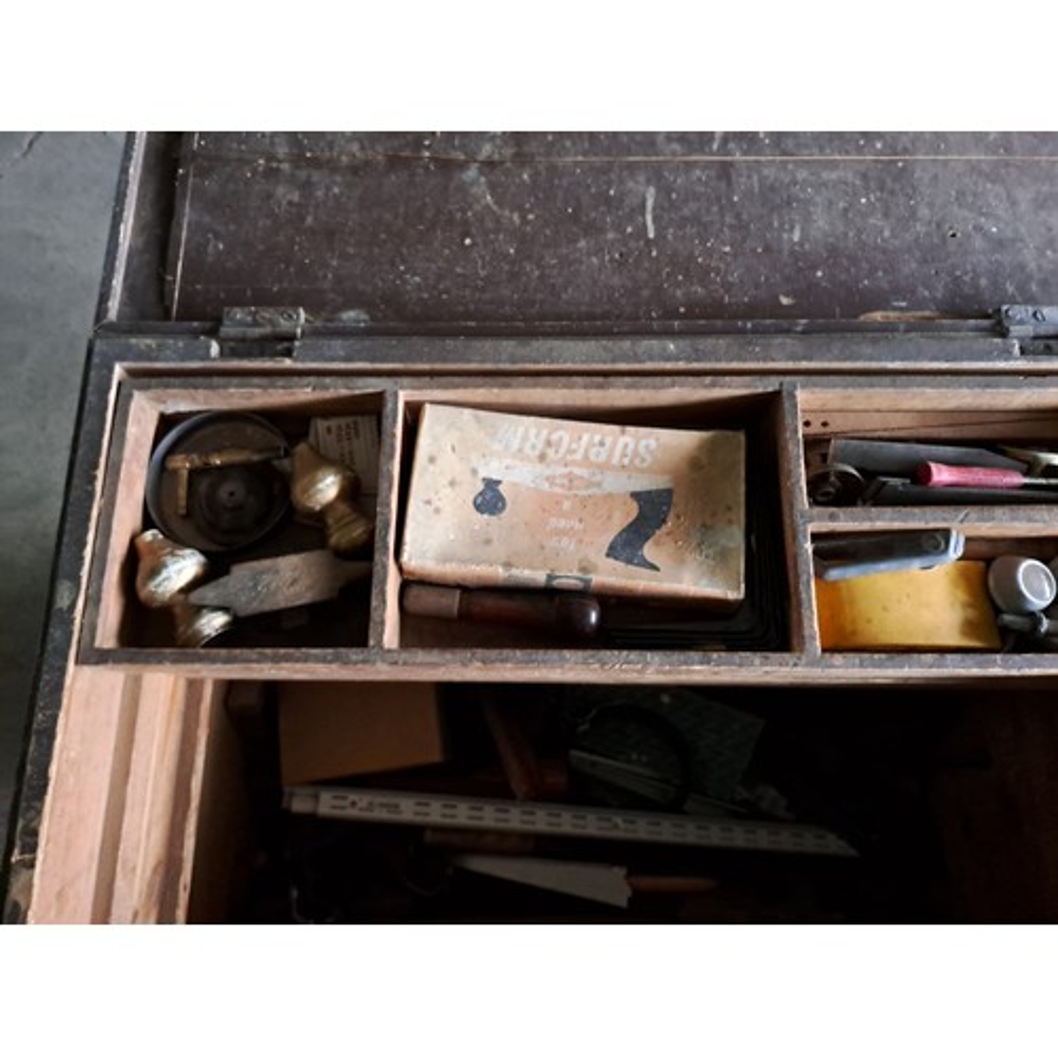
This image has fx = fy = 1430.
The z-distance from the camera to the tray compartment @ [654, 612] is 63.9 centimetres.
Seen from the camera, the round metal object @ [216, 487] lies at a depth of 65.1 centimetres.
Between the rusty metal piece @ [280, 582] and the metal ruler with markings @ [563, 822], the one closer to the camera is the rusty metal piece.
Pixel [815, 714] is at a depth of 85.8 centimetres.
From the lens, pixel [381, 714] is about 80.6 centimetres away.
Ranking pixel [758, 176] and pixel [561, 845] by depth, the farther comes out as pixel [561, 845].
